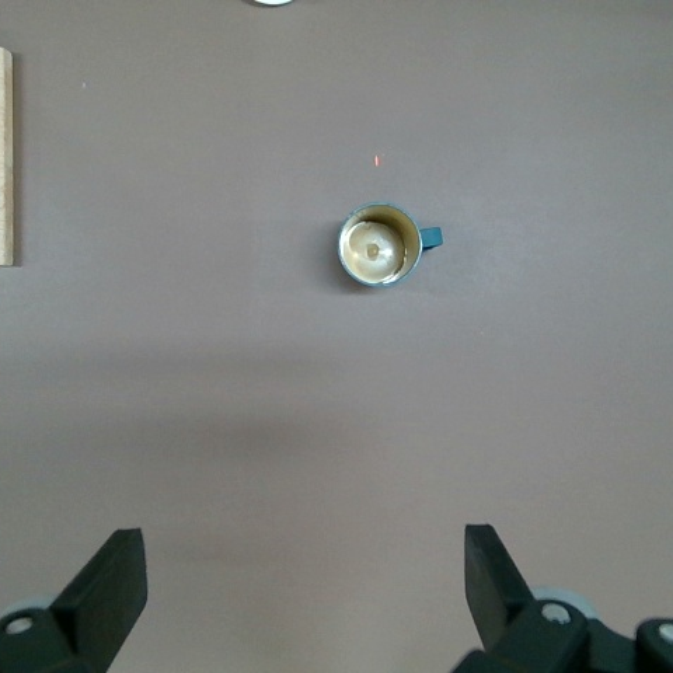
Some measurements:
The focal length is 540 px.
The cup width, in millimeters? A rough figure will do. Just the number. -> 89
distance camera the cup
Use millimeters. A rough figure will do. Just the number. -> 609
